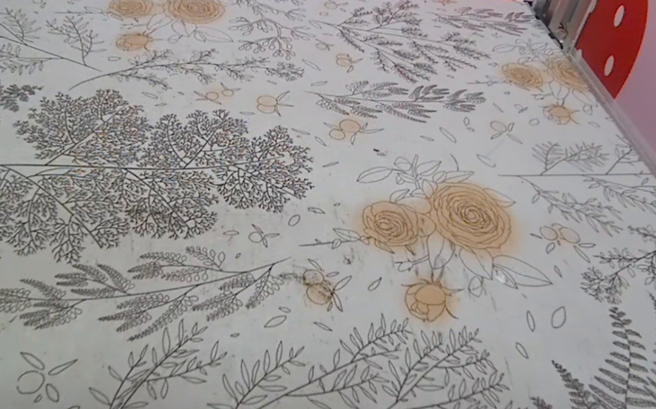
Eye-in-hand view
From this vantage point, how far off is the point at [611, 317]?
The point at [611, 317] appears at a camera distance of 248 mm.

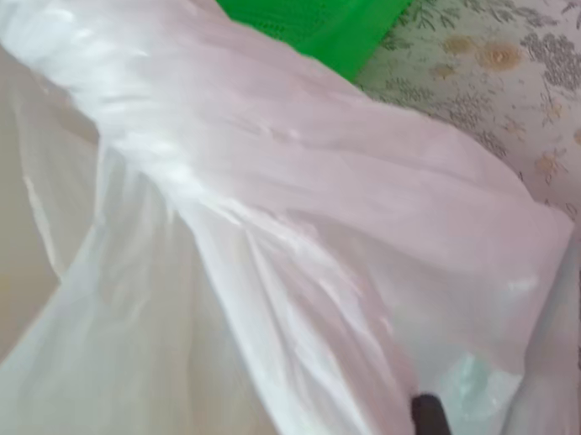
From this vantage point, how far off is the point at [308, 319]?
The point at [308, 319] appears at a camera distance of 90 mm.

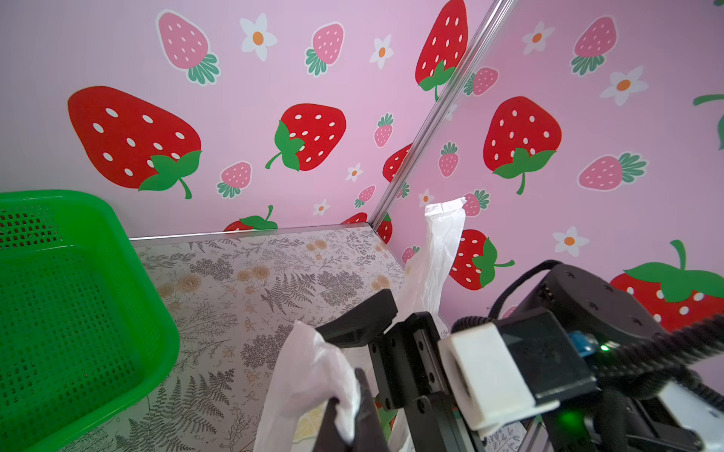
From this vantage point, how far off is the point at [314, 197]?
The point at [314, 197] appears at a camera distance of 763 mm.

